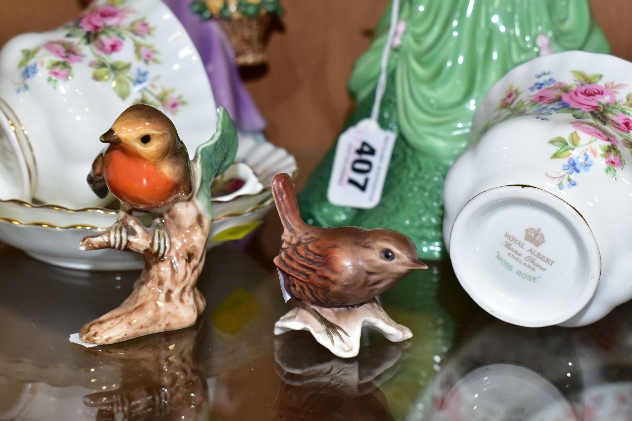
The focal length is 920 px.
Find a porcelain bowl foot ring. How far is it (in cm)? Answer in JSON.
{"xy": [524, 255], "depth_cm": 27.0}
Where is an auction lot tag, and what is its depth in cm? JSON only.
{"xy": [361, 165], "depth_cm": 35.5}
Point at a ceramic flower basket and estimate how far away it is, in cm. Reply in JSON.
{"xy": [248, 38], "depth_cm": 40.6}
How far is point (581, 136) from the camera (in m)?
0.266
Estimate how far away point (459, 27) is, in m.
0.339
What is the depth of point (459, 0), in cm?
33.9
